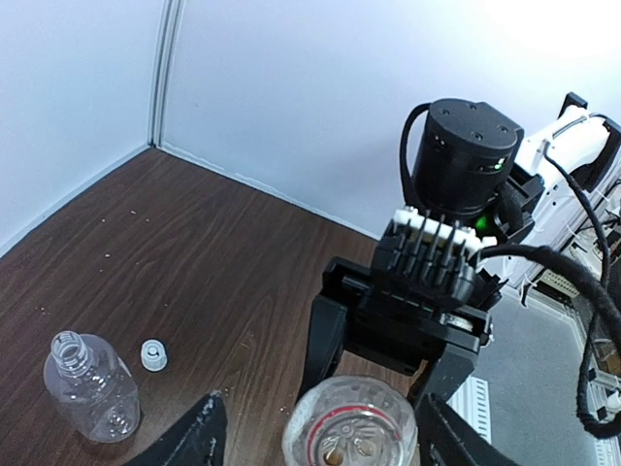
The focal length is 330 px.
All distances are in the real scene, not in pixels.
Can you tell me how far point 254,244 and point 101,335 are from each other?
0.303 m

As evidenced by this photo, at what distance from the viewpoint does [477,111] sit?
0.178 metres

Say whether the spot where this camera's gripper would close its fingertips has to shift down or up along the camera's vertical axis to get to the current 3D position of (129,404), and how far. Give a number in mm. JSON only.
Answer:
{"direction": "down", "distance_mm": 103}

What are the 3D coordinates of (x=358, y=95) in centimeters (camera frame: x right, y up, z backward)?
(7.6, 28.6, -58.8)

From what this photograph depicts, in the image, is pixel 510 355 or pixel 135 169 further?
pixel 135 169

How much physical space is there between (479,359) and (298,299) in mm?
352

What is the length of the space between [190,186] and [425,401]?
63.6 centimetres

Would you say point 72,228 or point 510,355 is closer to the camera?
point 72,228

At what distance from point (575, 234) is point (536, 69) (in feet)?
1.269

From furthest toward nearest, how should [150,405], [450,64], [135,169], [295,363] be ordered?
1. [135,169]
2. [450,64]
3. [295,363]
4. [150,405]

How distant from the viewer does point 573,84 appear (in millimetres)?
448

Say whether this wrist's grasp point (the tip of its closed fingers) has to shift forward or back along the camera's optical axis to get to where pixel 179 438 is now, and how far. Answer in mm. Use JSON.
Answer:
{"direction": "back", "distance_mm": 28}

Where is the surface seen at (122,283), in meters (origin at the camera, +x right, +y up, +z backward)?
(-0.287, -0.060, -0.417)

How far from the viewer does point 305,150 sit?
68.3cm

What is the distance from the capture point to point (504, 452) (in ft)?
1.272

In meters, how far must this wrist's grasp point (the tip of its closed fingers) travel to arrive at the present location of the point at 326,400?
0.041

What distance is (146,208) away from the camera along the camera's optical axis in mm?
543

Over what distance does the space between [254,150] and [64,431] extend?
641mm

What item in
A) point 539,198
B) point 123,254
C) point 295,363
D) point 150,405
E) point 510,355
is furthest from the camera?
point 510,355

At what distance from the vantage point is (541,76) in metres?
0.464

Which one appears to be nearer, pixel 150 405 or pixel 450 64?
pixel 150 405

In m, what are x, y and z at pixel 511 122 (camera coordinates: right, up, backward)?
(0.123, 0.077, -0.174)

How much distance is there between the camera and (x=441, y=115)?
0.559 feet

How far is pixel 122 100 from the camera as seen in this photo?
1.840 ft

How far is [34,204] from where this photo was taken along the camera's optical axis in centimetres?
42.4

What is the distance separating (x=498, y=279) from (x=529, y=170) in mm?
250

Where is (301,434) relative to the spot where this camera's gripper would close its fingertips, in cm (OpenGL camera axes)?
(-0.9, -2.7, -2.8)
